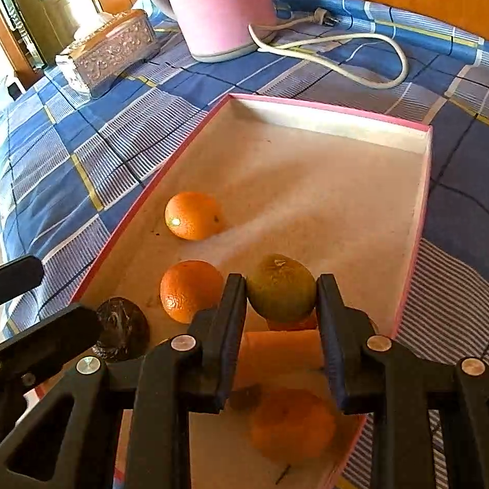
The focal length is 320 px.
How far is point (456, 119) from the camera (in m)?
0.26
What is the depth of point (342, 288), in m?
0.18
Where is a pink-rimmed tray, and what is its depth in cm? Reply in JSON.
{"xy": [325, 185], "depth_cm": 23.5}
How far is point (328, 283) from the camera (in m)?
0.11
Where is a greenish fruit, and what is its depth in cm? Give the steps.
Location: (279, 286)
Edges: (255, 268), (309, 313)
Size in the image = √((309 − 255)² + (313 − 268)²) = 70 px
True size ≈ 2.6 cm
Depth = focal length × true size ÷ size in the image = 320 × 2.6 ÷ 70 = 11.9 cm
